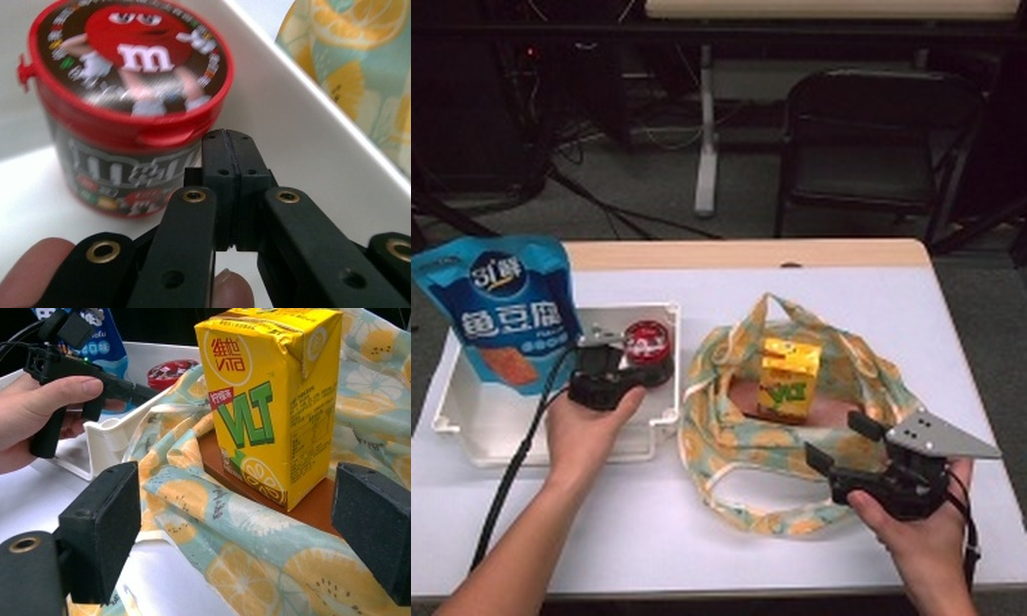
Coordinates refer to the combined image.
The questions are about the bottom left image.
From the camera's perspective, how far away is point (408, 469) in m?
0.207

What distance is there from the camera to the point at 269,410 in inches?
5.77

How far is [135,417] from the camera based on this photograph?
10.49 inches

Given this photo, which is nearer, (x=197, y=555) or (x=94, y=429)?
(x=197, y=555)

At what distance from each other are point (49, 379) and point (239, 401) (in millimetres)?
199

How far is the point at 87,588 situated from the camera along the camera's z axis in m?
0.069

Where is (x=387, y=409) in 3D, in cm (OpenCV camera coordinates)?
(12.9, -3.8, 20.7)

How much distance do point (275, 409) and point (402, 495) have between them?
0.255ft

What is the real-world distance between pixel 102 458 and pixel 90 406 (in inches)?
2.33

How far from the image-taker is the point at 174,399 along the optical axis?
0.856ft

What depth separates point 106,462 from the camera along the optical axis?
285 mm

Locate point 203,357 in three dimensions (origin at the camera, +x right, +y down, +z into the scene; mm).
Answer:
(-1, -59, 167)

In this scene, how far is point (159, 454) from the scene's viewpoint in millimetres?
239

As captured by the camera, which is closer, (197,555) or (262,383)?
(262,383)

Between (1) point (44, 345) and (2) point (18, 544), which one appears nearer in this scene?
(2) point (18, 544)

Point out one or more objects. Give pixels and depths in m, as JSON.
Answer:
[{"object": "citrus-print tote bag", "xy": [262, 570], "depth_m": 0.149}, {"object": "blue snack pouch", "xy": [106, 340], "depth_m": 0.381}, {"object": "yellow drink carton", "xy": [269, 401], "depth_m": 0.143}]

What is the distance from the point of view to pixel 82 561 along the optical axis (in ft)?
0.220

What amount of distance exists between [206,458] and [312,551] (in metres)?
0.136
